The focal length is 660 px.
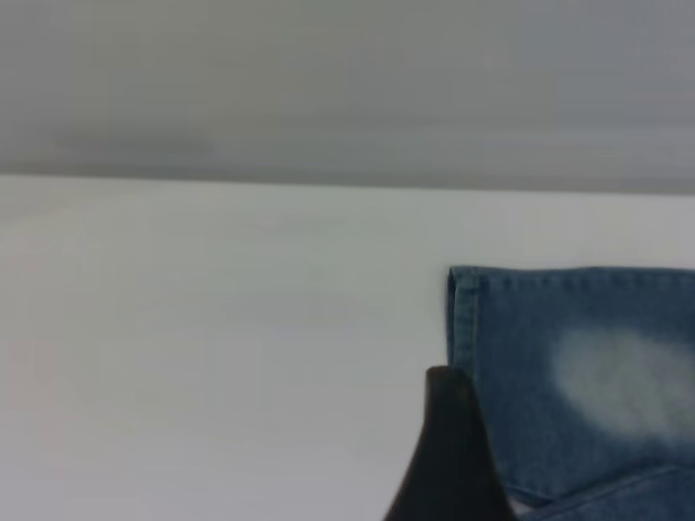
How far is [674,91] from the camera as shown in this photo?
616 millimetres

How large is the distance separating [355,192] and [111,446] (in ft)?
1.03

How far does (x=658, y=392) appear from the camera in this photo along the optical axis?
541 mm

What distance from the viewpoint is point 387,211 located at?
643 mm

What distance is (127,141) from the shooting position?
0.67 metres

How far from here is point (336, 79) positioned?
611 millimetres

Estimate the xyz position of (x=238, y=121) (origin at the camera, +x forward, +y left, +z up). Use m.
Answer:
(0.649, 0.113, 0.144)

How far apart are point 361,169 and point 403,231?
10.1 cm

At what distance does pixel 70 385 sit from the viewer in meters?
0.53

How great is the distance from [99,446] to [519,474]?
31.5cm

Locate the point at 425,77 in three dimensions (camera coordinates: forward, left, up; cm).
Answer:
(61.0, -6.4, 17.5)

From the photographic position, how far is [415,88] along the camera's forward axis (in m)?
0.62

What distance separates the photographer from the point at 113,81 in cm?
60.4

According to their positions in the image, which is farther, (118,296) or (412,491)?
(118,296)

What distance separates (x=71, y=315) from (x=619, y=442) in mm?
453

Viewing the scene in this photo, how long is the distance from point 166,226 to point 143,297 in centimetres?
7.7

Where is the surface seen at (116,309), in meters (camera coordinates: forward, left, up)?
(0.568, 0.202, -0.035)

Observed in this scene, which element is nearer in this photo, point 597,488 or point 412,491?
point 412,491

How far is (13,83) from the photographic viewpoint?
1.985 feet

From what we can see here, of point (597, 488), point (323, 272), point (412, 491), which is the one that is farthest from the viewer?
point (323, 272)

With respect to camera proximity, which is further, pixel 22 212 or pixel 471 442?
pixel 22 212

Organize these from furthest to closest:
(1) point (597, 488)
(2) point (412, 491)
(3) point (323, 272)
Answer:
(3) point (323, 272) > (1) point (597, 488) > (2) point (412, 491)

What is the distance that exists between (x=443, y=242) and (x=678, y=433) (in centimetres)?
25.0
